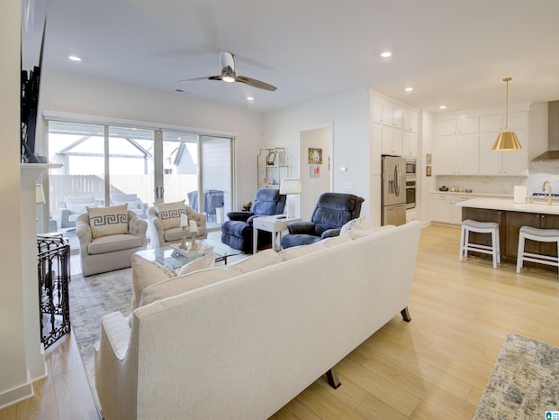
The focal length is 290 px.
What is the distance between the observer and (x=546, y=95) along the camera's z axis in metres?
5.48

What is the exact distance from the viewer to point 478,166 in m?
6.71

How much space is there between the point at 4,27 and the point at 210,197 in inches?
198

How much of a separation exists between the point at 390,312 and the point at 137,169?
496 cm

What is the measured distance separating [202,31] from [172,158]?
3160mm

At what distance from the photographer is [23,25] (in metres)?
2.32

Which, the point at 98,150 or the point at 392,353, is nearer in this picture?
the point at 392,353

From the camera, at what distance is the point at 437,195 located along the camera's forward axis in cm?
728

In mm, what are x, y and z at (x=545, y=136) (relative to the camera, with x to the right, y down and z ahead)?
(5623, -1554, 6100)

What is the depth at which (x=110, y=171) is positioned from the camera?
511 cm

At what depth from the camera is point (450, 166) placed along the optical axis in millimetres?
7149

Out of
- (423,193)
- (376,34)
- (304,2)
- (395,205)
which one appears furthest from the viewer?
(423,193)

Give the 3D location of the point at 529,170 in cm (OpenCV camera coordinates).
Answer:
(546, -85, 628)

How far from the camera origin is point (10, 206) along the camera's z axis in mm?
1600

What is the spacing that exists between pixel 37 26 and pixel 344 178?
15.6ft

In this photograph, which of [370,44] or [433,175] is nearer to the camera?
[370,44]

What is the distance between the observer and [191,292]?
1.02m

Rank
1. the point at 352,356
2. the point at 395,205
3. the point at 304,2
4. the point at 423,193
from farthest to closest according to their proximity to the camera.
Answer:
the point at 423,193
the point at 395,205
the point at 304,2
the point at 352,356

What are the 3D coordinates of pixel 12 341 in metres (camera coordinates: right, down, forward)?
(-1.52, 0.74, 1.64)

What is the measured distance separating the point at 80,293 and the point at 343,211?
11.7 feet

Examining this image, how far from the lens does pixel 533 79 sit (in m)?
4.63

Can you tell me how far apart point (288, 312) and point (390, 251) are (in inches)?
44.3

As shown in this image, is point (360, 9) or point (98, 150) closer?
point (360, 9)
